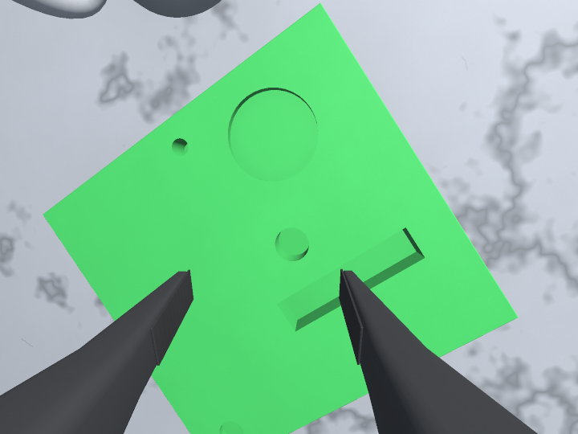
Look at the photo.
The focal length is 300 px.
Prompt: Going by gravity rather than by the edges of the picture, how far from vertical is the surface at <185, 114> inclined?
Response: 90 degrees.

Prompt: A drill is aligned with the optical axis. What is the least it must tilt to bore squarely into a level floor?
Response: 9 degrees.

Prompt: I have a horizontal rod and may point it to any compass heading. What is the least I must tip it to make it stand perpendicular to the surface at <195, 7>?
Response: 8 degrees.

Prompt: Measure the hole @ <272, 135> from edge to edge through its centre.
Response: 0.045 m.

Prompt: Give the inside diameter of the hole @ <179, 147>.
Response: 0.009 m.

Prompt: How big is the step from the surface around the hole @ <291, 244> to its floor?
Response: 0.014 m.

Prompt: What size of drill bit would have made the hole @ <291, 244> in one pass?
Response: 0.017 m.

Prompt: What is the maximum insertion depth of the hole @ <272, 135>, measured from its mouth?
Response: 0.004 m.

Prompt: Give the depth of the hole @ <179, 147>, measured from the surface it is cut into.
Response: 0.014 m.

